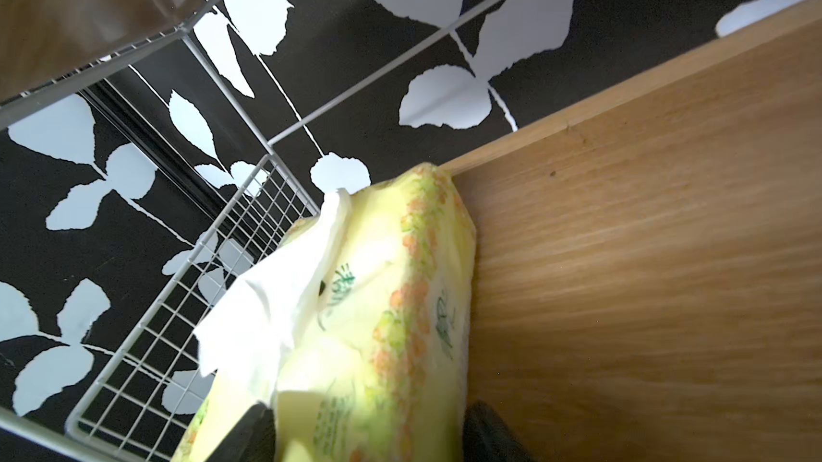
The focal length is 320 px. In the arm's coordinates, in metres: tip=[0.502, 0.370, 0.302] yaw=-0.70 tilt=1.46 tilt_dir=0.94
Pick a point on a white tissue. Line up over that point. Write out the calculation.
White tissue: pixel (249, 333)
Going straight down, the gripper lands at: (366, 414)
Gap right in the image ≈ -0.037 m
Gap up in the image ≈ 0.028 m
Image right, in the arm's axes = (cos(yaw), sin(yaw)) = (cos(-0.70), sin(-0.70)) = (0.765, -0.644)
Image up, in the arm's axes = (-sin(yaw), cos(yaw)) = (0.644, 0.765)
Move = gap right * image right + gap up * image up = -0.037 * (0.765, -0.644) + 0.028 * (0.644, 0.765) = (-0.010, 0.045) m
Goal = tip + move = (0.502, 0.370) + (-0.010, 0.045) = (0.492, 0.415) m
Distance to move = sqrt((-0.010)^2 + 0.045^2) = 0.046 m
Lined up to begin with (within 0.02 m)? 0.046 >= 0.02, so no
